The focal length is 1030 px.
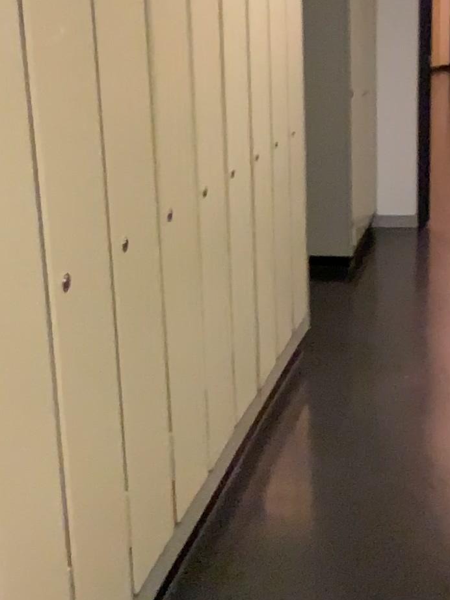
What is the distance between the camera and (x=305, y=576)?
2.69 metres

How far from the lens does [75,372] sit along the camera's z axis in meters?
1.90

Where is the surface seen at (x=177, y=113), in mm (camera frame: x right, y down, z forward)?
(-111, -443, 2439)

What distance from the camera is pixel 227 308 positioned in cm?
301

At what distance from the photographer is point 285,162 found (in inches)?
146

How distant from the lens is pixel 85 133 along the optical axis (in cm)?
192

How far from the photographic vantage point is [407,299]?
491 centimetres

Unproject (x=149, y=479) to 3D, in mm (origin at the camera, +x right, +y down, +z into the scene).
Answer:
(-172, 407, 2372)

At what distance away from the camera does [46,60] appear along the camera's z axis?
69.1 inches

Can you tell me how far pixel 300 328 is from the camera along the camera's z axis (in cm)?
418

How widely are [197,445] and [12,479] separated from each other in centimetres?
114

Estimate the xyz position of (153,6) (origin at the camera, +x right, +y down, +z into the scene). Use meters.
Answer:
(-0.16, -0.65, 2.25)

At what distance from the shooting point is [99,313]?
6.56 ft
